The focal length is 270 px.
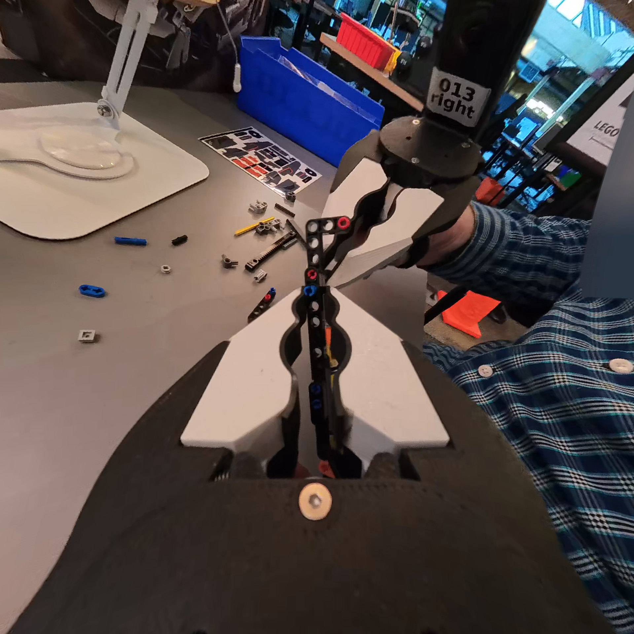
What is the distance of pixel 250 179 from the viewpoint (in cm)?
39.6

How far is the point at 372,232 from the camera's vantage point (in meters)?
0.16

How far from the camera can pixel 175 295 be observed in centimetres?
23.5

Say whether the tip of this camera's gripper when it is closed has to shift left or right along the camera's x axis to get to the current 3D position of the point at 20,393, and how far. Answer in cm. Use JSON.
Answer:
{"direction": "left", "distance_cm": 17.4}

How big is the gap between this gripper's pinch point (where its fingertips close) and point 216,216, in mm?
230

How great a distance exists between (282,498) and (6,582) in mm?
170

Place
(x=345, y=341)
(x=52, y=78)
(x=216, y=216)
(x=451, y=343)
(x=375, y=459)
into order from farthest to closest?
(x=451, y=343) > (x=52, y=78) > (x=216, y=216) > (x=345, y=341) > (x=375, y=459)

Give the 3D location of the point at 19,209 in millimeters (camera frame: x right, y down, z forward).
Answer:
(-242, -88, 217)

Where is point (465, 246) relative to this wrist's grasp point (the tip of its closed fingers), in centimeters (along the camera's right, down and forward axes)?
(15.1, -5.7, 12.1)

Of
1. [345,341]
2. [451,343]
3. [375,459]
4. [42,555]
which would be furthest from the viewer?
[451,343]

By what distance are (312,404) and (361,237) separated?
138 mm

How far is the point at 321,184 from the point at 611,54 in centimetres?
700.3

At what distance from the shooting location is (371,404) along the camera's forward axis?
7.2cm

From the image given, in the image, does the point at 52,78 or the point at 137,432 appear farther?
the point at 52,78

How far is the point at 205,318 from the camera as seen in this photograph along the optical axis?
234mm

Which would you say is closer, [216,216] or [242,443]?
[242,443]

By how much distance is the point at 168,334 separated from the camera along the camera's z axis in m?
0.21

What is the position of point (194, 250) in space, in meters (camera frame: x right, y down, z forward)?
(-0.126, -0.068, 0.273)

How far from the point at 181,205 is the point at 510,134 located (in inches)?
257.84

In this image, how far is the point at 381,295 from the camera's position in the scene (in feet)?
1.20

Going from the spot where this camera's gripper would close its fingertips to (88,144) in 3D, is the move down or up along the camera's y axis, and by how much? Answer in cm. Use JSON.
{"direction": "up", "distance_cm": 16.7}

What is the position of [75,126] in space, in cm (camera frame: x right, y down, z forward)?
(-26.6, -21.0, 29.3)

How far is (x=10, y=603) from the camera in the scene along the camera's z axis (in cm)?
11.5

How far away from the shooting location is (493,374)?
8.85 inches

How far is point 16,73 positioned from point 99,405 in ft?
1.43

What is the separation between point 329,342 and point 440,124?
7.40 inches

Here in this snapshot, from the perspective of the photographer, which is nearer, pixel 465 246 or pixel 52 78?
pixel 465 246
